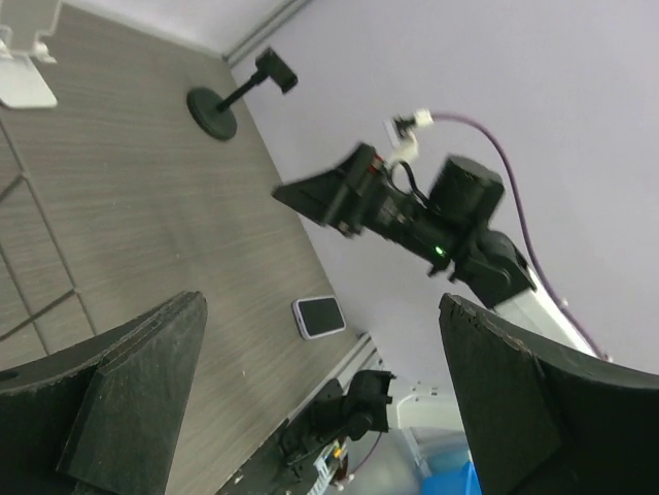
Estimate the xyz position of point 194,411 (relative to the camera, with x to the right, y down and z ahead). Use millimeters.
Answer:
(-168, 200, 496)

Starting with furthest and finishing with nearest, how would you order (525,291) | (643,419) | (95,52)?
(95,52) → (525,291) → (643,419)

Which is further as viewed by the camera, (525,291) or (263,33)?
(263,33)

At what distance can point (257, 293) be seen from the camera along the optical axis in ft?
2.254

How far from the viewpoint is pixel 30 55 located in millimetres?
473

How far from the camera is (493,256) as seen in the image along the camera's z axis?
1.418 ft

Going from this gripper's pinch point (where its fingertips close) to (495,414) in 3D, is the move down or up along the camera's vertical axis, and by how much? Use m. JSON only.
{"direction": "down", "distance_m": 0.023}

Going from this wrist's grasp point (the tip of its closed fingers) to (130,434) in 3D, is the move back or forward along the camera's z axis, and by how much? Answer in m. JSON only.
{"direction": "back", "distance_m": 0.057}

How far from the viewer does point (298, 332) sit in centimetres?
73.4

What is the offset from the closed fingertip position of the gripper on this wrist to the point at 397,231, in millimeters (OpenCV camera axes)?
(80, -39, 310)

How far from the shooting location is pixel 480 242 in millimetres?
442

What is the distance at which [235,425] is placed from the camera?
53.9cm

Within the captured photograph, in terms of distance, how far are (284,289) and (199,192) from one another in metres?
0.231

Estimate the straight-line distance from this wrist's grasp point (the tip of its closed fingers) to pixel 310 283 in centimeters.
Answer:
69.3

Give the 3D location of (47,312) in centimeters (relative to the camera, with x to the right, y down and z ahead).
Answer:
(-28.6, 6.4, 40.4)

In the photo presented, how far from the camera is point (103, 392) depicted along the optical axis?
0.081m

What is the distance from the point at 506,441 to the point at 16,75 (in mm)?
608

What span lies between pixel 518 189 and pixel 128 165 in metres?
0.669

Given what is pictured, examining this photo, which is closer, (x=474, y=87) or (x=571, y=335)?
(x=571, y=335)

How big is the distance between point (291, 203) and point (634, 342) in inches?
27.16

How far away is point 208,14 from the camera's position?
810mm

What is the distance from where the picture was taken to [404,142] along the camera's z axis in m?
0.466

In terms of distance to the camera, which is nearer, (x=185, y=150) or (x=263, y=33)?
(x=185, y=150)

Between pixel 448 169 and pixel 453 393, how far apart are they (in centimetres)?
33.6

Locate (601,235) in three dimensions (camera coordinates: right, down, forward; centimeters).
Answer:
(48.7, -2.5, 71.9)

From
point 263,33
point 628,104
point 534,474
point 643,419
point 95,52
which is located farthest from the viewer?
point 263,33

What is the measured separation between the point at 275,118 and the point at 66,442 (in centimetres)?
93.8
